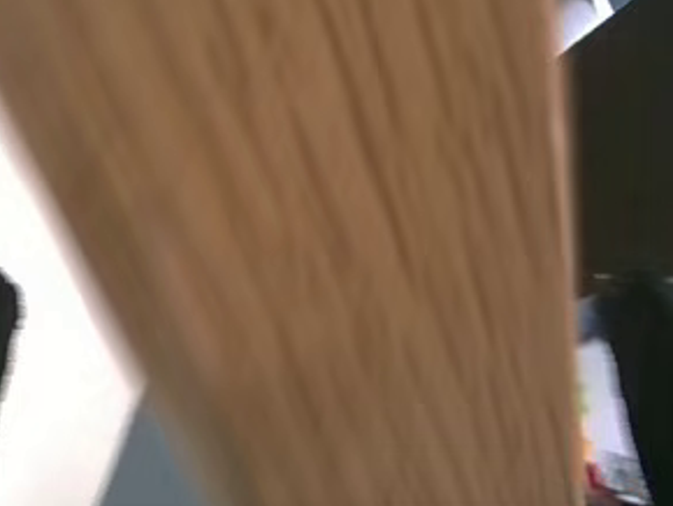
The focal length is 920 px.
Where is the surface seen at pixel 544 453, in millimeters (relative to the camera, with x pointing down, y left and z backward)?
(17, -18, -82)

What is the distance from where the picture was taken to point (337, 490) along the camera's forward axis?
78 millimetres

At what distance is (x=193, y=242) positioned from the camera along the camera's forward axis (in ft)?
0.222

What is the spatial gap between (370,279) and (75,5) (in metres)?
0.029

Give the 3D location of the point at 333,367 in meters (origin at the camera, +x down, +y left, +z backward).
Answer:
(0.009, 0.000, -0.073)

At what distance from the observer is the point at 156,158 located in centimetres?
6.5

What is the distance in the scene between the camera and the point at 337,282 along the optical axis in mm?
70

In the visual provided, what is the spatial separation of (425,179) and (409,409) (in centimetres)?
1.9

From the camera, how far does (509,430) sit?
7.9cm

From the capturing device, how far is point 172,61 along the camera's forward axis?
62 millimetres

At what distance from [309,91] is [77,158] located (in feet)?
0.057

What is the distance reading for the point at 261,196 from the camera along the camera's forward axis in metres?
0.067

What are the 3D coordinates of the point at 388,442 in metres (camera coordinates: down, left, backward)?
(0.016, -0.004, -0.077)

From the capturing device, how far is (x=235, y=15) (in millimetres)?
62

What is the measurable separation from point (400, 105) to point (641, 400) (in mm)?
43

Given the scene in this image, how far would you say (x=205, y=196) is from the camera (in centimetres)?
6.7

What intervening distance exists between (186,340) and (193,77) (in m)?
0.020
